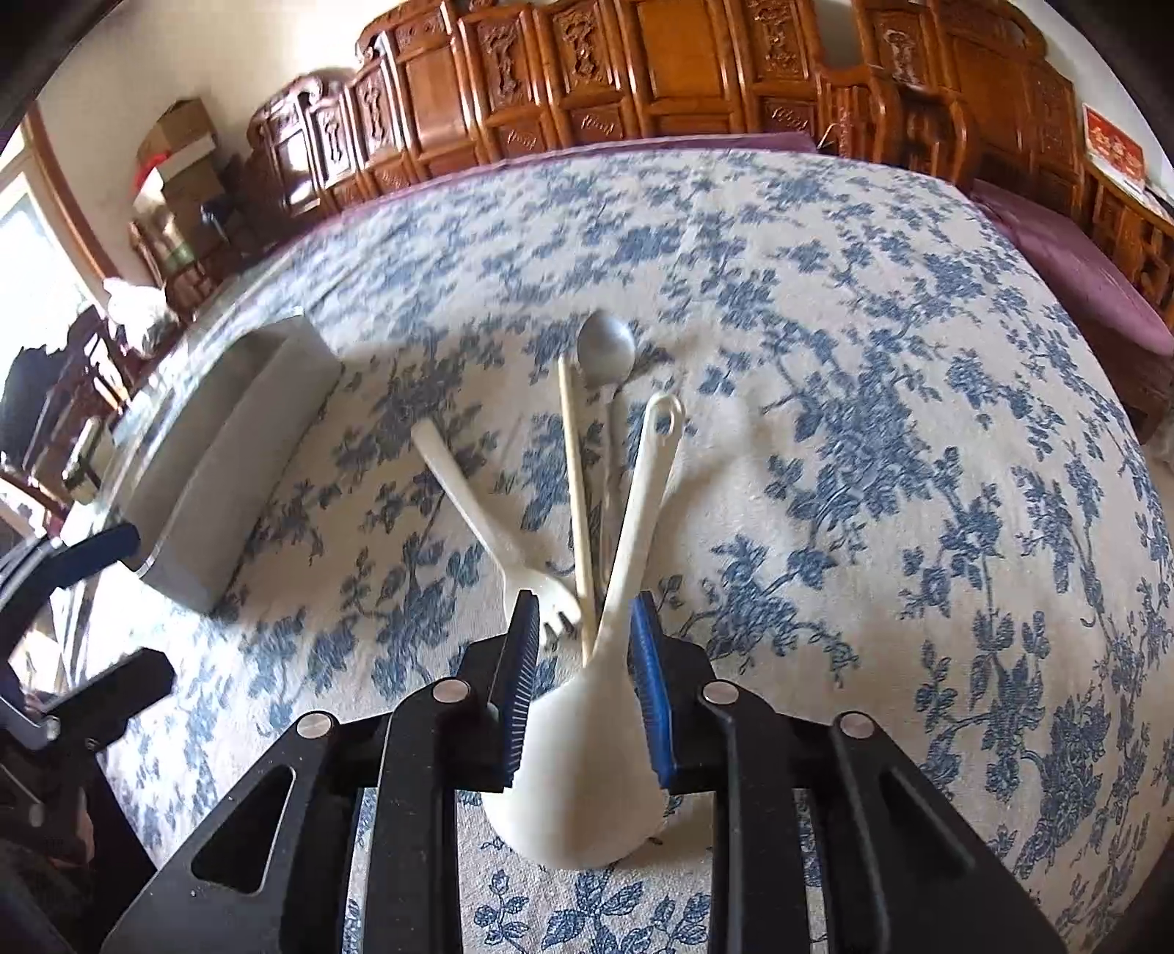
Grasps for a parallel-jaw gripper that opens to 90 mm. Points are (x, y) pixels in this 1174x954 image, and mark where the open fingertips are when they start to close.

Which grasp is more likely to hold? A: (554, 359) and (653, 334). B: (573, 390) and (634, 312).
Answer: A

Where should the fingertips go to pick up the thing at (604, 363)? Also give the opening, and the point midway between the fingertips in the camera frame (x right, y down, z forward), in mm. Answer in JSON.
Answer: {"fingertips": [[557, 361], [653, 338]], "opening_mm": 50, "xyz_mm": [10, -73, 217]}

